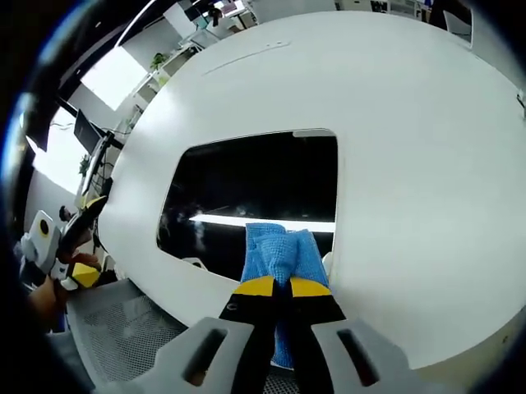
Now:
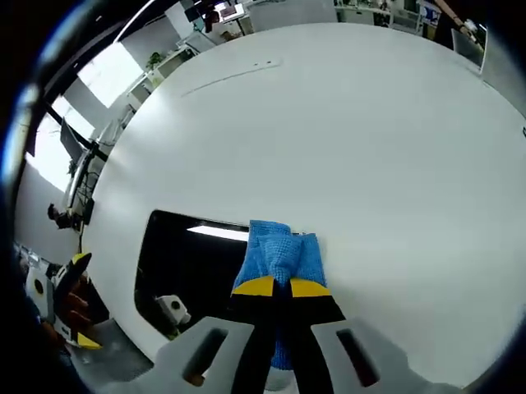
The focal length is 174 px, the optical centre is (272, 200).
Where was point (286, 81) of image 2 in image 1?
[296, 53]
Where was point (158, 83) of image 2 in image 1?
[164, 81]
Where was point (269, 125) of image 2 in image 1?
[287, 77]
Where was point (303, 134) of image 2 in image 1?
[314, 79]
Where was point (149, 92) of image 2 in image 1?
[155, 92]
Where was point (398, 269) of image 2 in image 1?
[406, 154]
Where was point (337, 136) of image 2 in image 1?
[340, 79]
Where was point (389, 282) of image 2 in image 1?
[402, 163]
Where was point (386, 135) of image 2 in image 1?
[378, 77]
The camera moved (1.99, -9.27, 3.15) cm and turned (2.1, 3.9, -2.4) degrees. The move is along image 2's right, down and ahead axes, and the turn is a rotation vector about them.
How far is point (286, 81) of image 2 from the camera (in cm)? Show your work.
Match in image 1: (296, 53)
Lens distortion: too large to triangulate
Depth ~ 24.1 cm
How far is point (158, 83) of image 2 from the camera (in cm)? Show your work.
Match in image 1: (164, 81)
Lens distortion: too large to triangulate
Depth ~ 249.0 cm
